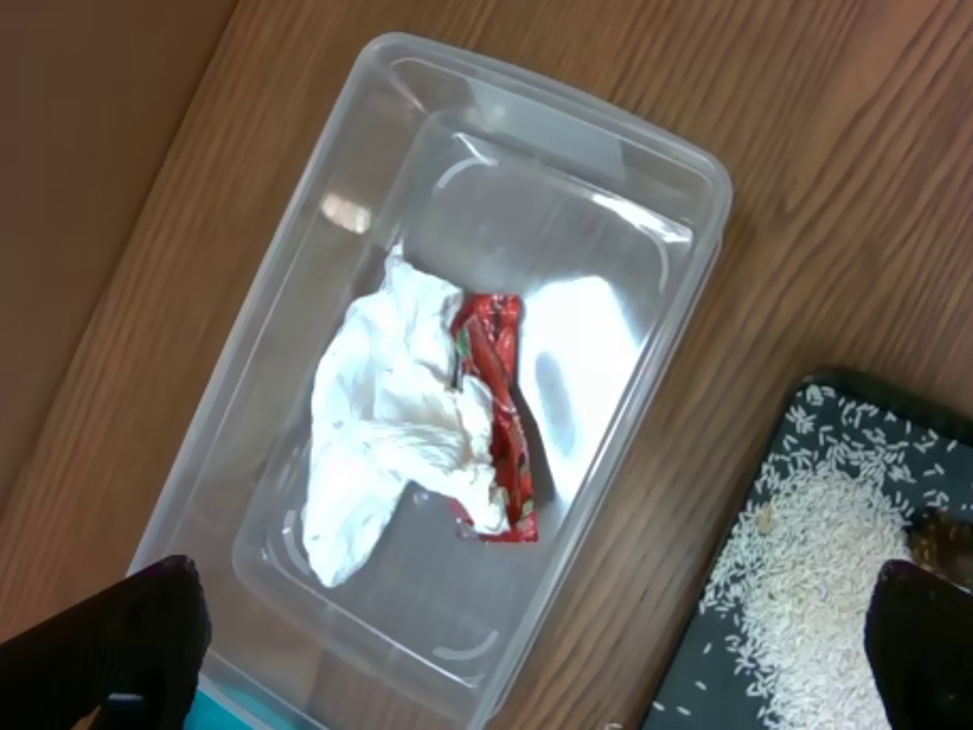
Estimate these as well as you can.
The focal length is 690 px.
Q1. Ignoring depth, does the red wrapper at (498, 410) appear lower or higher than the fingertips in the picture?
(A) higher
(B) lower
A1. A

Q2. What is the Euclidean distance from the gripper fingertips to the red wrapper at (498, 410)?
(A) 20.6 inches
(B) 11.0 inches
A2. B

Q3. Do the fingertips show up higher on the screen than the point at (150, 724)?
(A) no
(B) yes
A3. B

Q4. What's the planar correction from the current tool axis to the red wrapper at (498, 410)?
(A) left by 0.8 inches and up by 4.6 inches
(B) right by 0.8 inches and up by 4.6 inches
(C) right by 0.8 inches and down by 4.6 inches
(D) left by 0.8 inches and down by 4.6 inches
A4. D

